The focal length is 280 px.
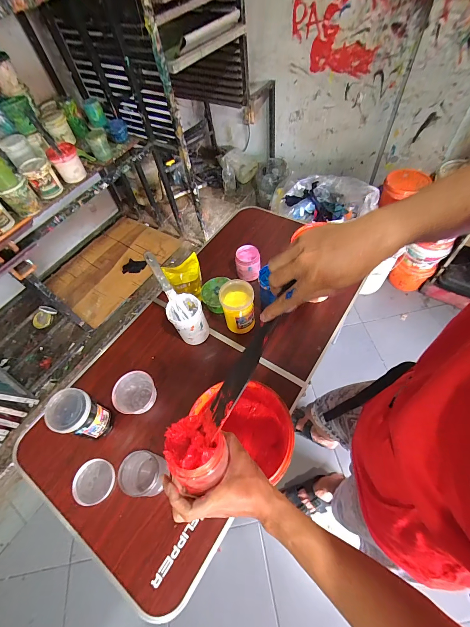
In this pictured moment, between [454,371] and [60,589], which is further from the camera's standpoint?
[60,589]

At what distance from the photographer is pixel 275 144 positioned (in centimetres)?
197.3

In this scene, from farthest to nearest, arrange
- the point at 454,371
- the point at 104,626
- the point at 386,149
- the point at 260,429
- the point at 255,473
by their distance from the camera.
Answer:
the point at 386,149
the point at 104,626
the point at 260,429
the point at 255,473
the point at 454,371

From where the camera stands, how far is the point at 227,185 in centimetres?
204.3

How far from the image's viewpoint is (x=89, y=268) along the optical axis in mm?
1917

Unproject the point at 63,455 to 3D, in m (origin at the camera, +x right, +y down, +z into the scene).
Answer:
(-0.448, 0.371, 0.726)

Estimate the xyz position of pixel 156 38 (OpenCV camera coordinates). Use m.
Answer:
(-0.281, -0.985, 1.014)

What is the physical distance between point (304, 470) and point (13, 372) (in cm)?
162.8

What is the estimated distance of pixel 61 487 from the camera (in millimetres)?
692

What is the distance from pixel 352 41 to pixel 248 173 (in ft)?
3.113

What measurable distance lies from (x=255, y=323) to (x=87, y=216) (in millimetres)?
1822

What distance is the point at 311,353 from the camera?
836 millimetres

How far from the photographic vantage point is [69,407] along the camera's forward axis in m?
0.661

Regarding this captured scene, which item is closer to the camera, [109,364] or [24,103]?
[109,364]

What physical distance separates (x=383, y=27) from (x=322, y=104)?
43.3 centimetres

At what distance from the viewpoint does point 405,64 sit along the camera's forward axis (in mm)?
1281

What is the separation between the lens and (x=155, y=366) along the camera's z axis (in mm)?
854

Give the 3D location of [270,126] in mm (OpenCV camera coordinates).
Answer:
(232, -1243, 1876)

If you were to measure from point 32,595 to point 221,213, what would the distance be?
2.214 meters

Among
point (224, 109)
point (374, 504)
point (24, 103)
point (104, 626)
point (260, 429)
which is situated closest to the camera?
point (374, 504)

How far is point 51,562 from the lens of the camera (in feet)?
3.863

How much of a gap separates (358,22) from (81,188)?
1438mm

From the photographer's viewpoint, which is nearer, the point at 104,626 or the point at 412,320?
the point at 104,626
